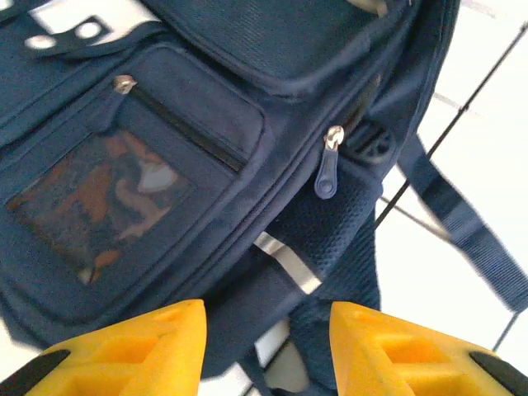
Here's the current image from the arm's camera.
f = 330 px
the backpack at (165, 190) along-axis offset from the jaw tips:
4 inches.
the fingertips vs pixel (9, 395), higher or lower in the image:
Higher.
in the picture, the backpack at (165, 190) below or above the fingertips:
Above.
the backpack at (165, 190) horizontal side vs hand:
Left.
